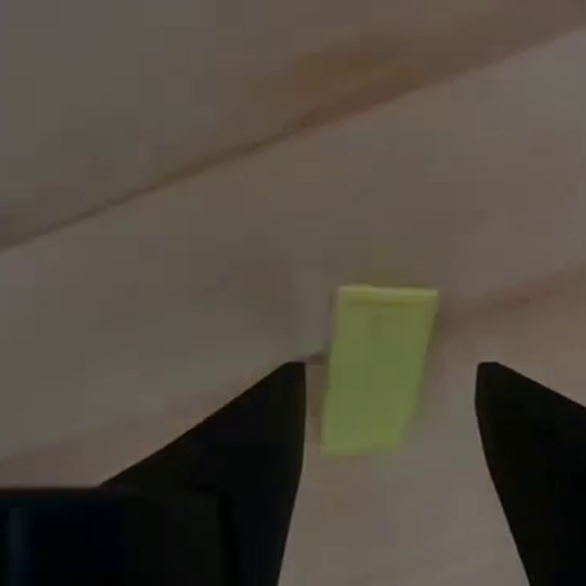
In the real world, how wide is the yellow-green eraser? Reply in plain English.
Somewhere near 0.9 inches.
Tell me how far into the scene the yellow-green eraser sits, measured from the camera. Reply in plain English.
Estimated at 4.6 inches.
